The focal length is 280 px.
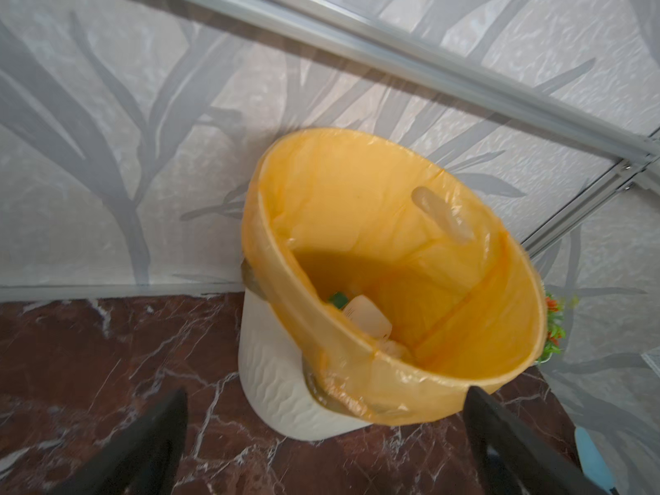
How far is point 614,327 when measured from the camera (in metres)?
0.559

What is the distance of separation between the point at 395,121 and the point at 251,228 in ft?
0.847

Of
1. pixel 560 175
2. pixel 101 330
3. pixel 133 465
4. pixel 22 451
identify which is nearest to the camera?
pixel 133 465

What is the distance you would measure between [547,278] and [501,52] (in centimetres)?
54.0

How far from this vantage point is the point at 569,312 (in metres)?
0.625

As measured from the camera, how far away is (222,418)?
0.360 metres

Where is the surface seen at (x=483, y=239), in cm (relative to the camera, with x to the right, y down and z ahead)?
(17.0, -0.8, 31.1)

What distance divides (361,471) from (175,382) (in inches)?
10.82

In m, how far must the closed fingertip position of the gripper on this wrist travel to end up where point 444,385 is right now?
0.096

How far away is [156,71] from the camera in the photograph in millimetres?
249

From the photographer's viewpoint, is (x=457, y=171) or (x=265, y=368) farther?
(x=457, y=171)

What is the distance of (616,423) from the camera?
55.2cm

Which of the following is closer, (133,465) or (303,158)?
(133,465)

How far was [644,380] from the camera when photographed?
52.1cm

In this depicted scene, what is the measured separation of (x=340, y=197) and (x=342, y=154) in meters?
0.059

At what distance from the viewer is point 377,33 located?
248 mm

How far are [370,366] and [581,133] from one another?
1.541ft

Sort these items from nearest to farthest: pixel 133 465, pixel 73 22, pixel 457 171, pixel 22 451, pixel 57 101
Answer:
pixel 133 465, pixel 73 22, pixel 57 101, pixel 22 451, pixel 457 171

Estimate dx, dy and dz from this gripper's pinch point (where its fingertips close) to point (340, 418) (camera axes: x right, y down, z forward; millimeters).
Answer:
(12, 93, 157)

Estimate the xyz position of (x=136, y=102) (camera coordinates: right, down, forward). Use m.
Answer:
(-0.186, -0.130, 0.263)

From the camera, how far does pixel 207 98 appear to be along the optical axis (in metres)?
0.277

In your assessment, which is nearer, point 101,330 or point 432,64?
point 432,64

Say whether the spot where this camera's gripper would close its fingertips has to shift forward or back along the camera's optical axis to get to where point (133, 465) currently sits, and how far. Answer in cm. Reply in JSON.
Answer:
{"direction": "back", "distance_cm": 2.5}

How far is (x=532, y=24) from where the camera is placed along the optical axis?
0.310m

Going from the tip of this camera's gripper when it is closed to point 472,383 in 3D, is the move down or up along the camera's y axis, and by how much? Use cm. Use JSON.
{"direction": "down", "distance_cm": 2.3}

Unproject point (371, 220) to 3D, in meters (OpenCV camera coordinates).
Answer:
(0.059, -0.037, 0.401)

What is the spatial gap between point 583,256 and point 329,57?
66.3cm
